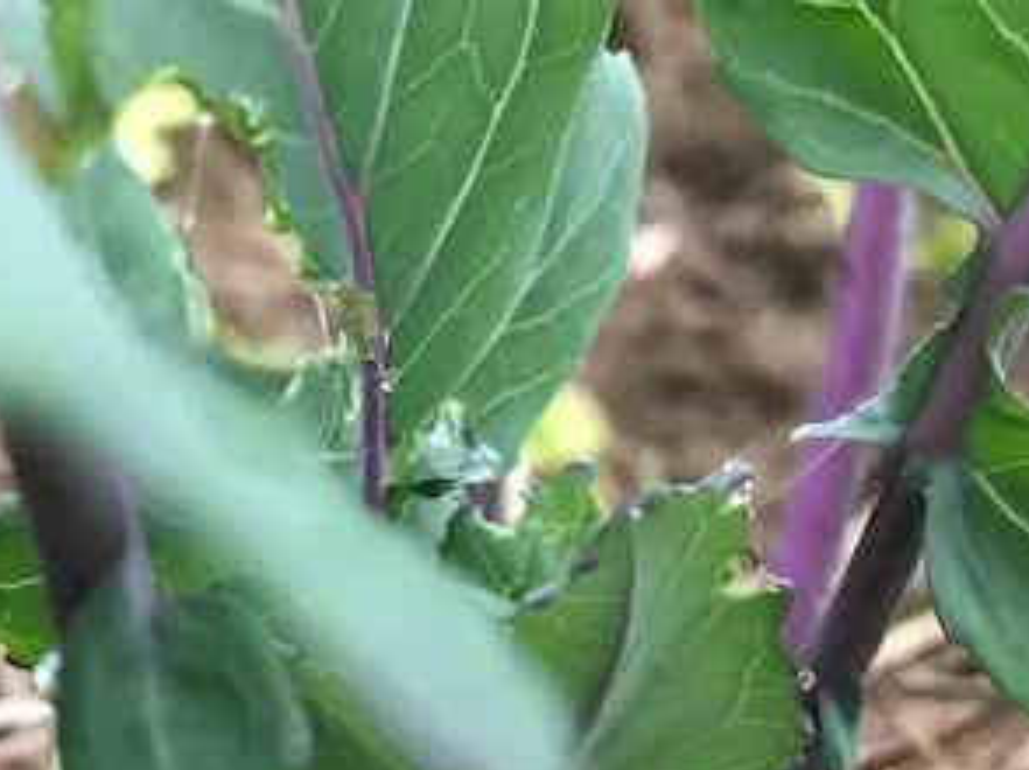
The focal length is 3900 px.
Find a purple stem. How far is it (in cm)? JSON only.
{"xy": [845, 393], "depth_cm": 64.1}
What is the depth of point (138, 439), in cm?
30.4
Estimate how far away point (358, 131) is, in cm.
51.1
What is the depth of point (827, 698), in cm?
52.2
